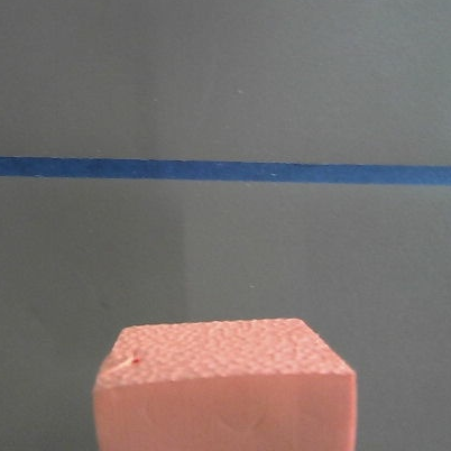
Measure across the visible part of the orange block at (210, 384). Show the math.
Actual size ~ 5.9 cm
Edge pixels: (95, 384), (355, 384)
Size in pixels = 355 - 95 = 260 px
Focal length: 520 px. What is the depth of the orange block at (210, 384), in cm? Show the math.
Distance = focal length * actual size / size in pixels = 520 * 5.9 / 260 = 11.8 cm
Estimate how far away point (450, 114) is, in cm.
27.1
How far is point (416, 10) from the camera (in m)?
0.277
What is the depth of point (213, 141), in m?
0.267
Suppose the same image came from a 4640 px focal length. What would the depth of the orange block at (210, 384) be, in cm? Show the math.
Distance = focal length * actual size / size in pixels = 4640 * 5.9 / 260 = 105.3 cm
